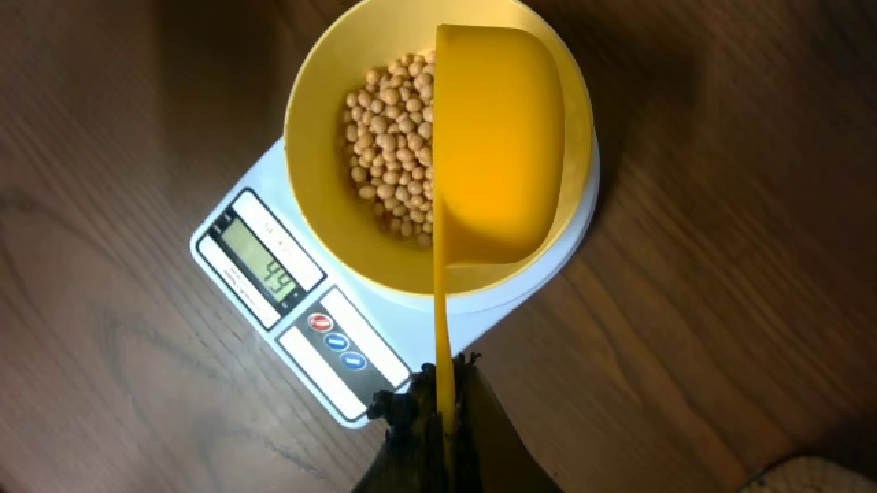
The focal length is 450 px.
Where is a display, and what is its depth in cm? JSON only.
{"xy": [239, 238], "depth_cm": 25.4}
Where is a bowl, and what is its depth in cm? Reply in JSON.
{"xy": [385, 29], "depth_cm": 17.9}
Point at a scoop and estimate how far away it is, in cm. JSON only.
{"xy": [498, 103], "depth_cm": 10.1}
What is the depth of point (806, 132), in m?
0.225
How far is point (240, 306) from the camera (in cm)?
26.3
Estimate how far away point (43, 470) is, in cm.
31.7
